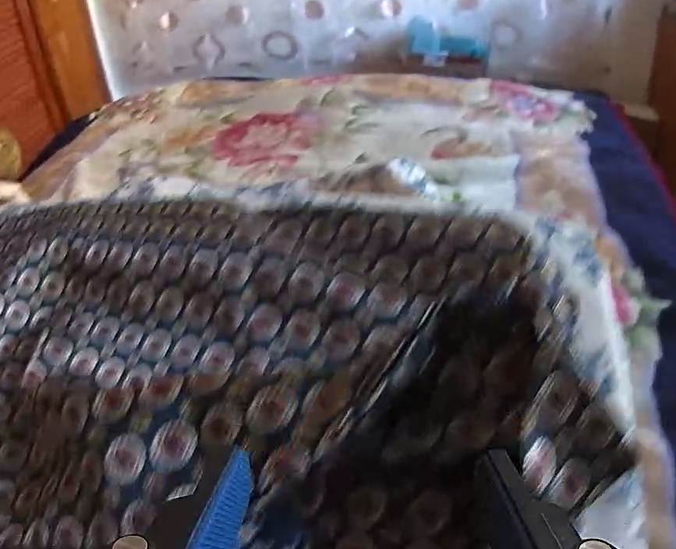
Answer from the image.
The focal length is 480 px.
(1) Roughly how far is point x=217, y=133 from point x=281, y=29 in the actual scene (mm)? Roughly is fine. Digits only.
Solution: 1013
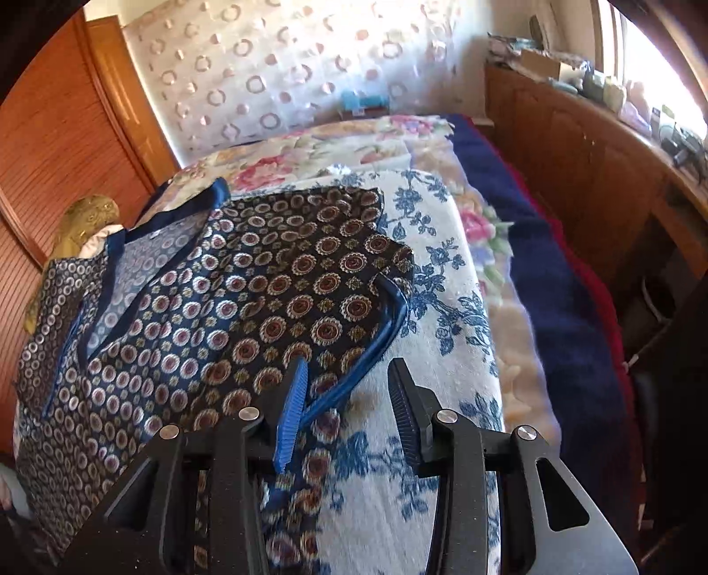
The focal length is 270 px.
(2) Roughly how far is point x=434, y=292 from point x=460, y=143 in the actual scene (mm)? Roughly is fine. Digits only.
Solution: 944
